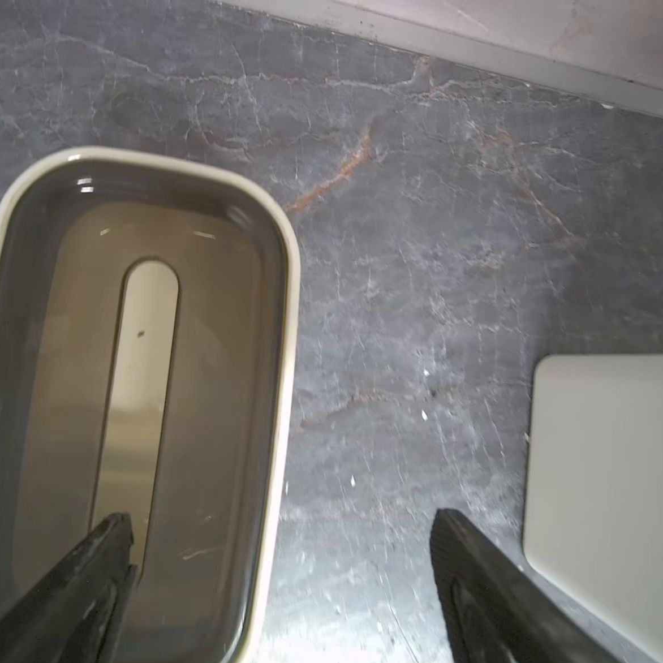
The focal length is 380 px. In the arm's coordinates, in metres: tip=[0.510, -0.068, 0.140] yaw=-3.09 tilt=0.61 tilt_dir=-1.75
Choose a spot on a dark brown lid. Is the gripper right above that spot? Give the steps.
Dark brown lid: at (120, 410)
Going straight down, the gripper lands at: (264, 479)
Offset right in the picture ≈ -0.056 m
Offset up in the picture ≈ 0.026 m
Picture right, in the arm's axes = (cos(yaw), sin(yaw)) = (cos(-3.09), sin(-3.09)) = (-0.999, -0.052)
Picture up, in the arm's axes = (-sin(yaw), cos(yaw)) = (0.052, -0.999)
Move = offset right × picture right + offset up × picture up = -0.056 × (-0.999, -0.052) + 0.026 × (0.052, -0.999) = (0.057, -0.023) m
Target = tip + move = (0.510, -0.068) + (0.057, -0.023) = (0.567, -0.091) m
Length of the move = √(0.057² + (-0.023)²) = 0.061 m
Lined up (within 0.02 m)? 0.061 ≥ 0.02, so no
